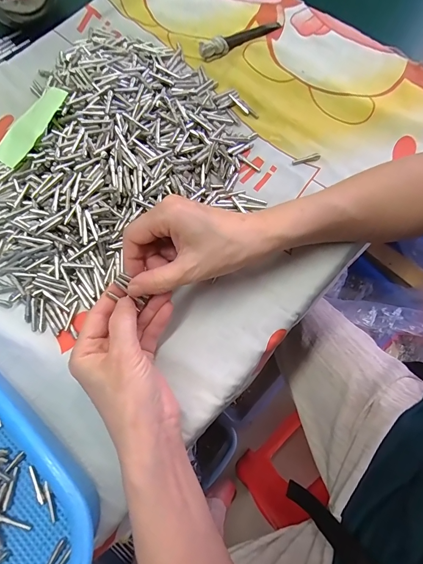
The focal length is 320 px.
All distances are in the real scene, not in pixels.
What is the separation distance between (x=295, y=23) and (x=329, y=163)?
0.197 metres

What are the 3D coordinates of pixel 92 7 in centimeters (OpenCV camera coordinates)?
(-14.7, -34.0, 41.1)

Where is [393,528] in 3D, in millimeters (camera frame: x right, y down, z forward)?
(173, 234, 300)

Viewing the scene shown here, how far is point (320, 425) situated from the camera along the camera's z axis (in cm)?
47.9

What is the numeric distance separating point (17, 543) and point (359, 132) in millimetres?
474

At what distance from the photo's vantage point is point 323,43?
1.264 feet

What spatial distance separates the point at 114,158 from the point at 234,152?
120 mm

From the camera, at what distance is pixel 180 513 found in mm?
210

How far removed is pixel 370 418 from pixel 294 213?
0.316 metres

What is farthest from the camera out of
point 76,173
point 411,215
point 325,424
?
point 325,424

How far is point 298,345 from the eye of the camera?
53.0 centimetres

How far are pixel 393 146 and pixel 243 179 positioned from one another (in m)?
0.160

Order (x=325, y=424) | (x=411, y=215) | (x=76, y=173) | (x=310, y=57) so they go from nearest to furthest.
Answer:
1. (x=411, y=215)
2. (x=76, y=173)
3. (x=310, y=57)
4. (x=325, y=424)

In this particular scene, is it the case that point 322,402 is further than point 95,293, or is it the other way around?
point 322,402

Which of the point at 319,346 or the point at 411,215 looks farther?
the point at 319,346

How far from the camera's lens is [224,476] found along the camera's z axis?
0.908m

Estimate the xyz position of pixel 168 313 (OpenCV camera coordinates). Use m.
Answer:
(-0.035, 0.026, 0.262)

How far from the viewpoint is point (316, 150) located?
335 mm

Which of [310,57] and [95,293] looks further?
[310,57]

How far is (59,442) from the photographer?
0.260 m

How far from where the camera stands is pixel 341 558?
33.3cm

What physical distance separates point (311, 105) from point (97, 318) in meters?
0.313

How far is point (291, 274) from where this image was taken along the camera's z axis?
297 millimetres
